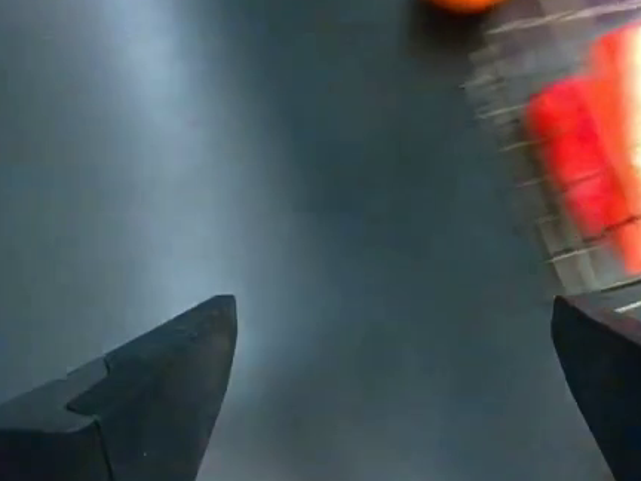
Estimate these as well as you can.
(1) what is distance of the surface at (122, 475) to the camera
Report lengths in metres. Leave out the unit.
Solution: 0.067
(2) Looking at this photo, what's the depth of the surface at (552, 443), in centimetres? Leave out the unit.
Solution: 25.8
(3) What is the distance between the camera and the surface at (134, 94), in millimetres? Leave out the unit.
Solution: 294
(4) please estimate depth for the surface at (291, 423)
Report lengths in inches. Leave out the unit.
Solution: 9.9
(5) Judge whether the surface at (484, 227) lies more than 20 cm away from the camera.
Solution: yes
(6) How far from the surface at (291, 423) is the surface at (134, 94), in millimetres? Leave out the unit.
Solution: 208
